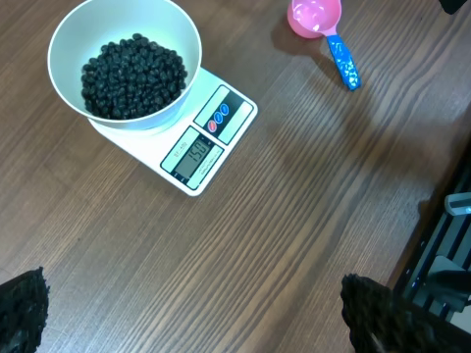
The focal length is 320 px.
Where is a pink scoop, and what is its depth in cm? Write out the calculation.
Position in the image: (313, 14)
Opposite edges: (288, 19), (339, 19)
Span in the image = 339 − 288 = 51 px
True span ≈ 7.1 cm
Distance = focal length × true span / span in the image = 320 × 7.1 / 51 = 44.5 cm
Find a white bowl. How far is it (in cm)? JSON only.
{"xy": [104, 21], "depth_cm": 38.8}
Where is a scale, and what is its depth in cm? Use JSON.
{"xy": [184, 148], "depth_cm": 40.5}
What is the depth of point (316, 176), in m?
0.422
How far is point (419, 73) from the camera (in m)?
0.462
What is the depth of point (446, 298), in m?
0.375
